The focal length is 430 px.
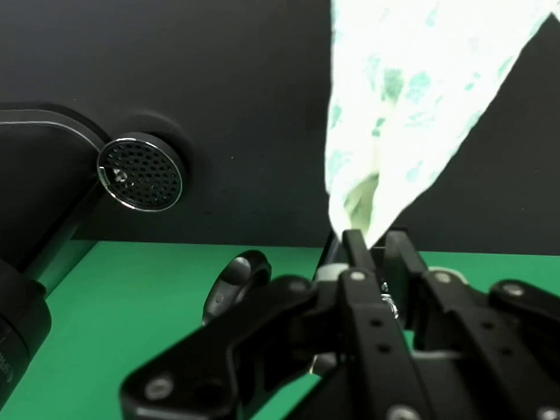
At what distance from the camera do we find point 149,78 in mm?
427

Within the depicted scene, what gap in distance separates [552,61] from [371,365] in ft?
1.31

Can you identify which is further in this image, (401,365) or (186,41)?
(186,41)

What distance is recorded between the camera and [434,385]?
0.281 feet

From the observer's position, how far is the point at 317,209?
50.0 cm

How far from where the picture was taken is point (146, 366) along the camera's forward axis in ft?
0.30

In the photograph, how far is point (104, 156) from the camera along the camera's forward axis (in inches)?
17.61

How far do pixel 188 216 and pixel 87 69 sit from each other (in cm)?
19.3

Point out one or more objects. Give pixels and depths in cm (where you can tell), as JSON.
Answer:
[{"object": "stand", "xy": [233, 286], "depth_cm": 30.0}, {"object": "cloth", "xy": [413, 105]}]

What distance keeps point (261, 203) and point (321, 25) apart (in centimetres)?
20.9

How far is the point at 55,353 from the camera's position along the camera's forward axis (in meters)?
0.60

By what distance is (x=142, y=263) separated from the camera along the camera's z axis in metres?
0.60

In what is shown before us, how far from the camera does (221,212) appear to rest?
1.706 ft

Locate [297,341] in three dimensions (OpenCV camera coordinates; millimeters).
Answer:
(5, 37, 120)

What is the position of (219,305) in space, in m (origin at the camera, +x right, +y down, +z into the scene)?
(-0.042, 0.066, 0.295)

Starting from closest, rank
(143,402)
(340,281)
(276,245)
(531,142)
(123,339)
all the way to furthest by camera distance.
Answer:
1. (143,402)
2. (340,281)
3. (531,142)
4. (276,245)
5. (123,339)

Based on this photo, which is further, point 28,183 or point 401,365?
point 28,183

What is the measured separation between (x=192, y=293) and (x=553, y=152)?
48.3 cm
